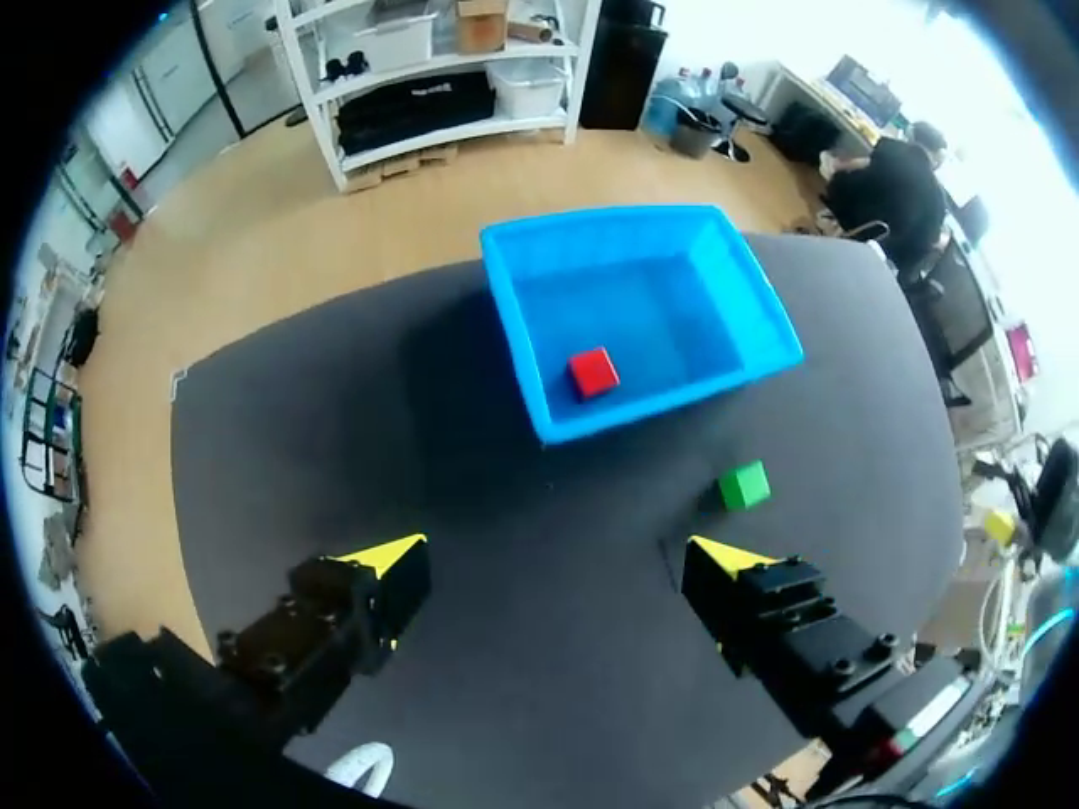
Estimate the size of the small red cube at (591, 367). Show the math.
True span ~ 3.1 cm
Edge pixels: (586, 353), (601, 392)
Apparent span = sqrt((601 - 586)**2 + (392 - 353)**2) = 42 px
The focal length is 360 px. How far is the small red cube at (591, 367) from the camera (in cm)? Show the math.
Depth = focal length * true span / apparent span = 360 * 3.1 / 42 = 26.6 cm
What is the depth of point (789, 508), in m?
0.277
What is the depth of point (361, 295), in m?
0.291
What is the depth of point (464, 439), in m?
0.268
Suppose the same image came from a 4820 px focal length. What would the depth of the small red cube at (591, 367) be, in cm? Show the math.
Depth = focal length * true span / apparent span = 4820 * 3.1 / 42 = 355.8 cm
